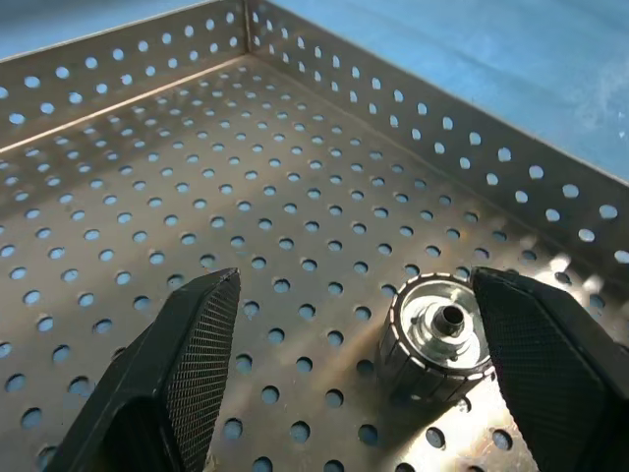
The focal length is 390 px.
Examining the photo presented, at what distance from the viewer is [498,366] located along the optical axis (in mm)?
88

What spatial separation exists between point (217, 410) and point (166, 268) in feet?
0.364

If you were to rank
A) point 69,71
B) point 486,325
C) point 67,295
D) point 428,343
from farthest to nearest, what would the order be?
point 69,71, point 67,295, point 428,343, point 486,325

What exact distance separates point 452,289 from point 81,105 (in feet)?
0.811

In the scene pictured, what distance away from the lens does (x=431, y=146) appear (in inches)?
8.76

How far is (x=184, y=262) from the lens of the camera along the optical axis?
0.602 feet

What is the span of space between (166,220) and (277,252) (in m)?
0.062

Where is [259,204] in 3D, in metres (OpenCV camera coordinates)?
(-0.026, -0.017, 0.208)

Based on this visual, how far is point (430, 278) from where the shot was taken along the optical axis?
140mm

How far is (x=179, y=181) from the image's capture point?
0.712ft

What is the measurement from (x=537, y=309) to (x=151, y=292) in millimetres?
150

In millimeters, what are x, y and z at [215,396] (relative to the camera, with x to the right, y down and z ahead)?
(-20, 34, 81)

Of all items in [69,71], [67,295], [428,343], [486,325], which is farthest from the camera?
[69,71]

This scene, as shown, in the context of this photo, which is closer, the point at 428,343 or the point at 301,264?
the point at 428,343

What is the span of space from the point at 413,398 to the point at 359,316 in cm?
4.1

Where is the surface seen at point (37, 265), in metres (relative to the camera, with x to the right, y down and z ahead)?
(-0.126, 0.014, 0.179)

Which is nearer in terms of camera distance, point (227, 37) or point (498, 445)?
point (498, 445)

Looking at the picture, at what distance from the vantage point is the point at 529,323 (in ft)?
0.250

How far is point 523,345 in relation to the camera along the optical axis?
0.255ft

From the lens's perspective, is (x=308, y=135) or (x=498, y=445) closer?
(x=498, y=445)

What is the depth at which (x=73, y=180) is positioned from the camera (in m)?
0.216

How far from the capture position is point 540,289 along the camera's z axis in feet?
0.260

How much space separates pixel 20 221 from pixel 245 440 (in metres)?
0.160
